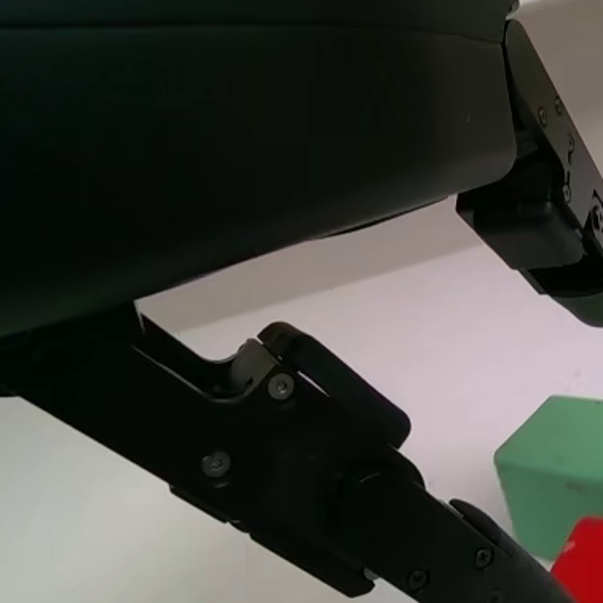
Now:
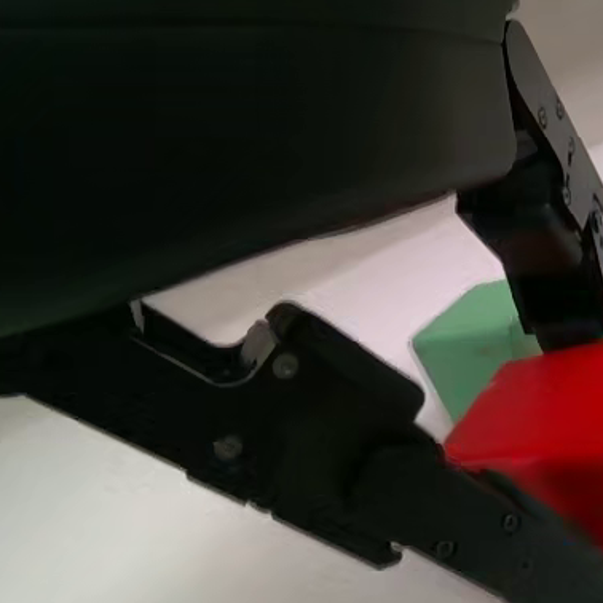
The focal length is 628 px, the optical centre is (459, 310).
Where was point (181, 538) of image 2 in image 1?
[211, 581]
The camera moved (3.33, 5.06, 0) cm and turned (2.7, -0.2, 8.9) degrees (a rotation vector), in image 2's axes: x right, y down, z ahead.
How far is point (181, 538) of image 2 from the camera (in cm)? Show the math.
Same point in image 1: (211, 581)
Lens distortion: small
With the camera's turn undone = (211, 581) rotated by (-2.7, 0.2, -8.9) degrees = (256, 652)
Shift in y = 652 − 538 = 114 px
Pixels from centre = 652 − 310 = 342 px
Depth = (focal length × move down − pixels from centre × move ahead) ÷ shift = (628 × 5.06 − 342 × 0) ÷ 114 = (3177.68 − 0) ÷ 114 = 3177.68 ÷ 114 = 27.9 cm
